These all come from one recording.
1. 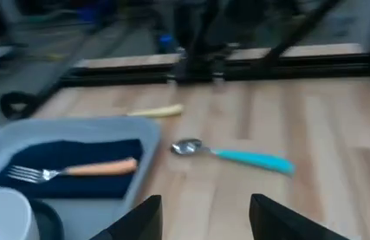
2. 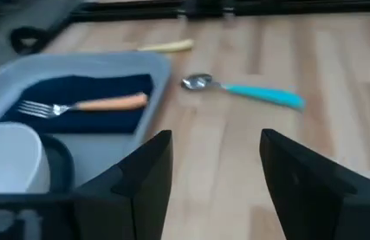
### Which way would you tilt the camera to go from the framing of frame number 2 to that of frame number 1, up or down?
Up

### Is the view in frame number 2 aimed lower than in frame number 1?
Yes

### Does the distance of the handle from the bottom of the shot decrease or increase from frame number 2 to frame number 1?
Decrease

